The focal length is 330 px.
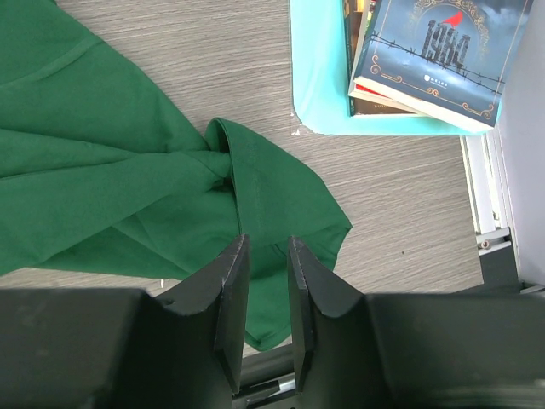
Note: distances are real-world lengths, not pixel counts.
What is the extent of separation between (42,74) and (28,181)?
96 millimetres

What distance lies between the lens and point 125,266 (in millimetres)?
308

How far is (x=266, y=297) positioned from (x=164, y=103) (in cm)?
19.9

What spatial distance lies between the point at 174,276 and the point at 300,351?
0.249 m

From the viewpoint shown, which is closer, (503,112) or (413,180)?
(413,180)

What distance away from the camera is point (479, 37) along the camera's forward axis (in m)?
0.320

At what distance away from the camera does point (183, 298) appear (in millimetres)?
78

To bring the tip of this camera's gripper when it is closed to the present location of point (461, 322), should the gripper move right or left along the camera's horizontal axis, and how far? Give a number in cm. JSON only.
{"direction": "right", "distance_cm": 2.2}

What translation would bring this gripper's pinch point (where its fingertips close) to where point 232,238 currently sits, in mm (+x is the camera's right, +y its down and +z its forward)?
(-35, 13, 151)

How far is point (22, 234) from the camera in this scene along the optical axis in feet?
0.914

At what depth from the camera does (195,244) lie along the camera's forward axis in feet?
0.951

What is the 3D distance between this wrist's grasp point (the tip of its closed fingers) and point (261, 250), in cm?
16.3

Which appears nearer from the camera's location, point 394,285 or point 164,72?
point 164,72

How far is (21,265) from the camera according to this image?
28.6 cm

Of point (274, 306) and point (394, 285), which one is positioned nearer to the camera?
point (274, 306)

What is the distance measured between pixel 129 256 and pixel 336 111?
0.826 ft

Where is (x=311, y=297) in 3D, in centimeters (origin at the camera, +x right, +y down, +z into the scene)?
(0.9, 2.2, 8.0)

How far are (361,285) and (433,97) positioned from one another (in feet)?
0.667

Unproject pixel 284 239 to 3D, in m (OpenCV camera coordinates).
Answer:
(0.010, 0.032, 0.309)

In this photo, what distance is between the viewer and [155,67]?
0.315m

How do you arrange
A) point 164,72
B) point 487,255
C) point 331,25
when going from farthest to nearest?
point 487,255, point 331,25, point 164,72

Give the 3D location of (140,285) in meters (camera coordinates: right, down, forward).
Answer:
(-0.129, 0.078, 0.319)

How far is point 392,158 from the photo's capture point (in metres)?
0.365

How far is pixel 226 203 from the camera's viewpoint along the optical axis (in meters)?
0.296

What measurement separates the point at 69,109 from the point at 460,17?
37.4cm

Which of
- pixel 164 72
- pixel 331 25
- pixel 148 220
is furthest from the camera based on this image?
pixel 331 25

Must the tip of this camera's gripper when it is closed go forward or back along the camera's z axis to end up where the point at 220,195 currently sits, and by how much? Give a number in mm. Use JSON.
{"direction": "forward", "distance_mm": 146}
